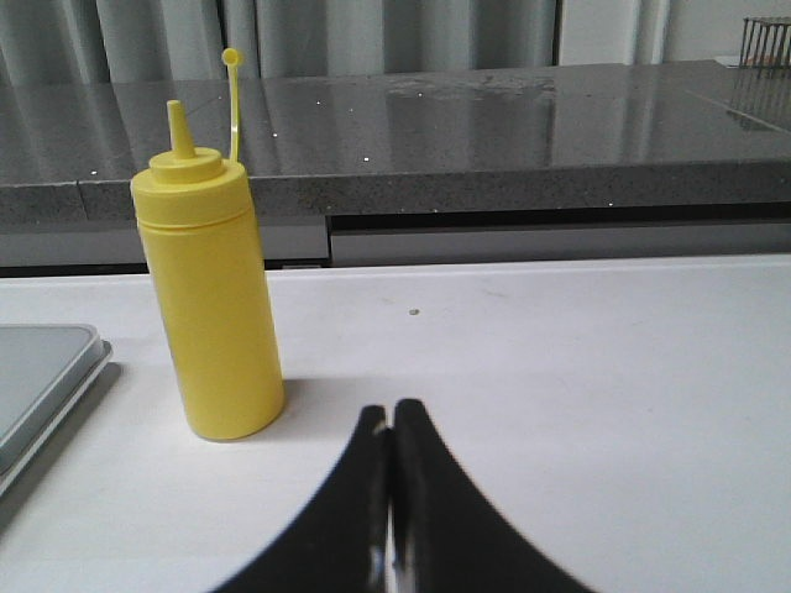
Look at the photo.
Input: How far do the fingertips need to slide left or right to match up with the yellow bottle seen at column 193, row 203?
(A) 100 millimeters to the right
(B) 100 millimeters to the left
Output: B
